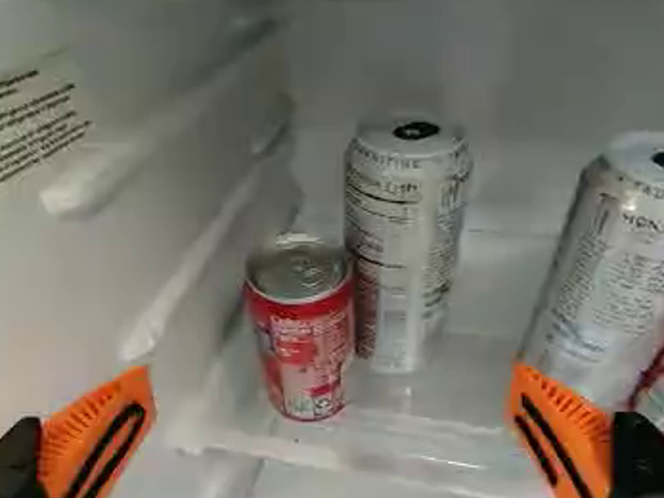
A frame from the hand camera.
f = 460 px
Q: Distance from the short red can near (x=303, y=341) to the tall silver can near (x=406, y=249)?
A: Around 7.1 centimetres, point to point.
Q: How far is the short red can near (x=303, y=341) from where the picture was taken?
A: I'd say 23.3 centimetres.
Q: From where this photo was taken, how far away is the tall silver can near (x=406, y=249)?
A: Around 23.6 centimetres.
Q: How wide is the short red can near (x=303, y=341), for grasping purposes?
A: About 5.1 centimetres.
